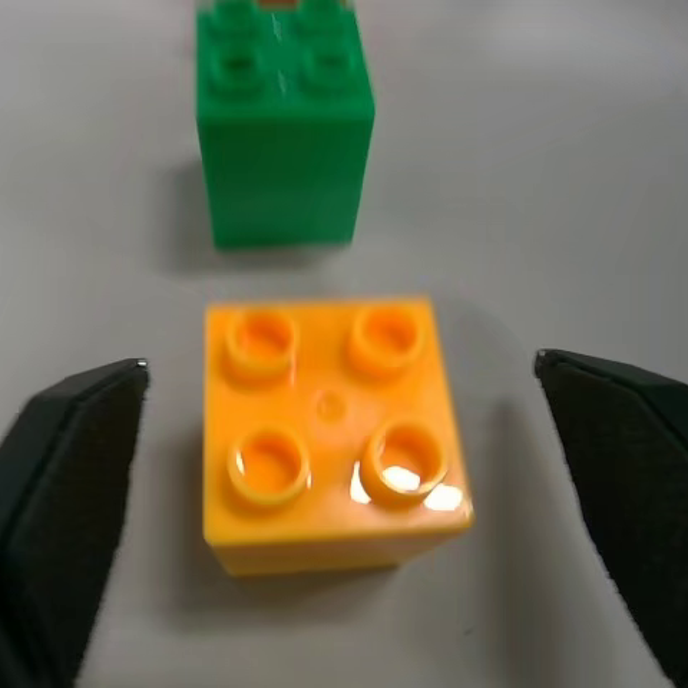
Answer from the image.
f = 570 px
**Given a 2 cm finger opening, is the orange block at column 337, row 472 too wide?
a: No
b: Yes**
b: Yes

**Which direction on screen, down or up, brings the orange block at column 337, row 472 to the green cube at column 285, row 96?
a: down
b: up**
b: up

